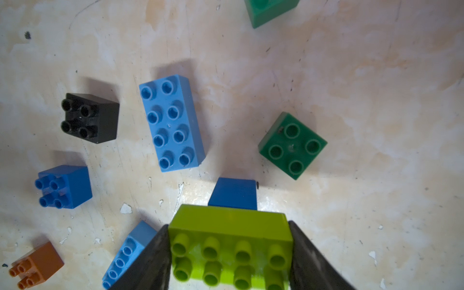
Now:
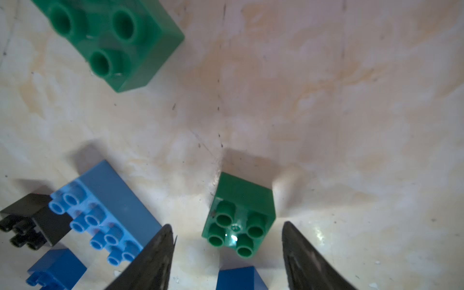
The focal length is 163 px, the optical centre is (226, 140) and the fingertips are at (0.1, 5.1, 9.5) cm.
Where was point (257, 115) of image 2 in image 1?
[325, 72]
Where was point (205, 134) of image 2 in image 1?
[282, 76]
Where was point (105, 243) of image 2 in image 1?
[168, 141]
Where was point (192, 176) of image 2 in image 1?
[256, 110]
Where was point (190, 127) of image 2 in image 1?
[273, 68]
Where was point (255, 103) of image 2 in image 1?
[326, 62]
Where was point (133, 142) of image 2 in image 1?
[221, 69]
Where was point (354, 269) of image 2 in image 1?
[361, 233]
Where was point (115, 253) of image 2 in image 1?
[171, 153]
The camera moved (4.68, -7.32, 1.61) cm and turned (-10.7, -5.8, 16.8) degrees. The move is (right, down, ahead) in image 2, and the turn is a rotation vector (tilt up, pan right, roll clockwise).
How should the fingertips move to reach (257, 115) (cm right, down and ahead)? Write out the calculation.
Same point in image 1: (325, 72)
Lens distortion: small
Without the rotation = (325, 72) rotated by (10.7, 5.8, -16.8) degrees = (329, -9)
Disparity in y = -9 - 115 = -124 px
Pixels from centre = -9 - 140 = -149 px
Depth = (focal length * move down - pixels from centre * move ahead) / disparity = (163 * (-7.32) - (-149) * 1.61) / (-124) = (-1193.16 - (-239.89)) / (-124) = -953.27 / (-124) = 7.7 cm
Right of the camera = (x - centre x) * depth / focal length = (257 - 226) * 7.7 / 163 = 1.5 cm
Down from the camera = (y - centre y) * depth / focal length = (115 - 140) * 7.7 / 163 = -1.2 cm
Offset = (right, down, depth) - fingertips = (1.5, -1.2, 7.7) - (0.1, 5.1, 9.5) = (1.4, -6.3, -1.8) cm
If I closed now, would that point be between the fingertips? no
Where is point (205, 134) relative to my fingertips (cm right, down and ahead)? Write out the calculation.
Same point in image 1: (282, 76)
Lens distortion: small
Without the rotation = (282, 76) rotated by (10.7, 5.8, -16.8) degrees = (279, 16)
Disparity in y = 16 - 134 = -118 px
Pixels from centre = 16 - 140 = -124 px
Depth = (focal length * move down - pixels from centre * move ahead) / disparity = (163 * (-7.32) - (-124) * 1.61) / (-118) = (-1193.16 - (-199.64)) / (-118) = -993.52 / (-118) = 8.4 cm
Right of the camera = (x - centre x) * depth / focal length = (205 - 226) * 8.4 / 163 = -1.1 cm
Down from the camera = (y - centre y) * depth / focal length = (134 - 140) * 8.4 / 163 = -0.3 cm
Offset = (right, down, depth) - fingertips = (-1.1, -0.3, 8.4) - (0.1, 5.1, 9.5) = (-1.2, -5.4, -1.1) cm
If I closed now, would that point be between the fingertips? no
